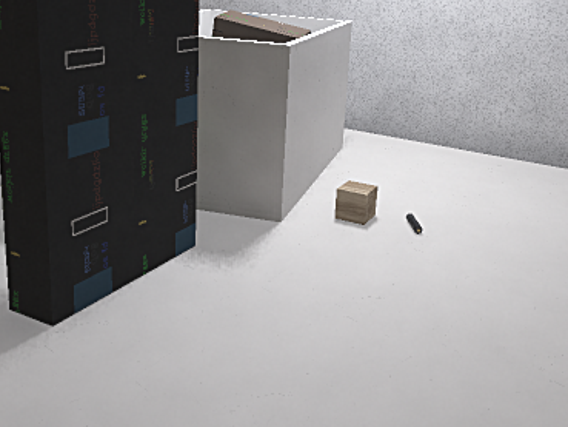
Check whether the distance from the camera to the block at column 356, row 202 is below 0.3 m. Reply YES or NO.
NO
Check whether the distance from the camera to the box at column 93, row 121 is below 0.9 m. Reply YES or NO.
YES
Check whether the distance from the camera to the spot at column 345, row 26 is below 0.5 m. Reply YES or NO.
NO
Check whether the distance from the camera to the spot at column 120, row 389 is below 1.2 m. Reply YES or NO.
YES
Check whether the distance from the camera to the spot at column 280, row 279 is below 0.4 m. Reply YES or NO.
NO
Check whether the distance from the camera to the spot at column 105, row 241 is below 0.4 m. Reply YES or NO.
NO
farther from camera: the spot at column 351, row 119 than the spot at column 476, row 366? Reply YES or NO.
YES
